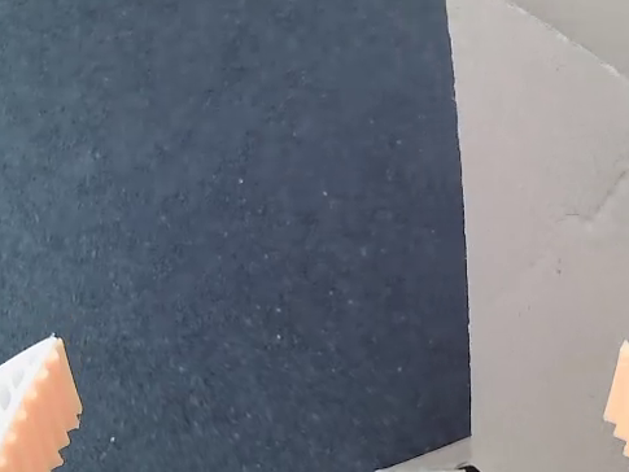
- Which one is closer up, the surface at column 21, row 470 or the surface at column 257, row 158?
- The surface at column 21, row 470
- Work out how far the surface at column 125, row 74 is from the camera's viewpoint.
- Around 30.0 centimetres
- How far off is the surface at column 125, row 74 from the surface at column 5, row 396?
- Around 21.9 centimetres
